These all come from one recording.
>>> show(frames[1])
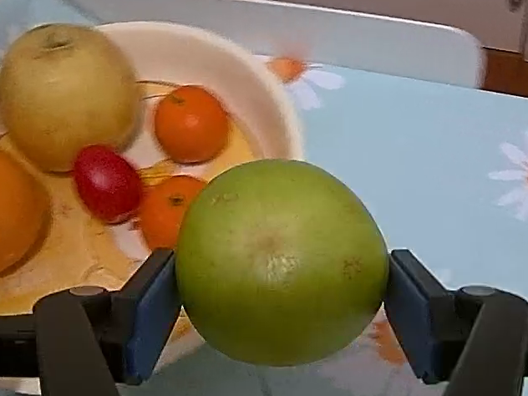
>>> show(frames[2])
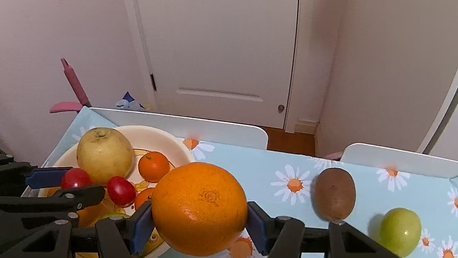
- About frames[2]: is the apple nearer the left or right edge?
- Left
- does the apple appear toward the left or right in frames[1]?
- Left
